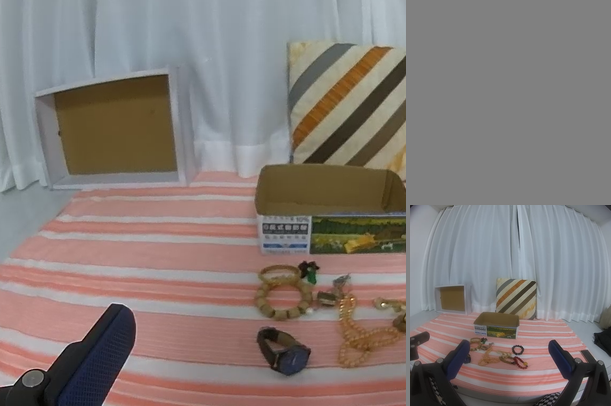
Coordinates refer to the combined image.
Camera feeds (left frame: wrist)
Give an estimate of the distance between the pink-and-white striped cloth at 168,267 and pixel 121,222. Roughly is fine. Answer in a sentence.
A string stretched from the pink-and-white striped cloth at 168,267 to pixel 121,222 would measure 22 centimetres.

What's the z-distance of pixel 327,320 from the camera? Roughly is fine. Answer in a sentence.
The estimated depth of pixel 327,320 from the camera is 41 centimetres.

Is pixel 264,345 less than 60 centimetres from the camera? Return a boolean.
true

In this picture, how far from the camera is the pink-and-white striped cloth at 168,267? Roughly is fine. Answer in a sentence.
Along the camera's viewing axis, the pink-and-white striped cloth at 168,267 is 57 centimetres out.

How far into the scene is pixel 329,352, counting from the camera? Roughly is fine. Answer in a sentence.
Pixel 329,352 has a depth from the camera of 36 centimetres.

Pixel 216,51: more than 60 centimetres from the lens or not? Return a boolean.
true

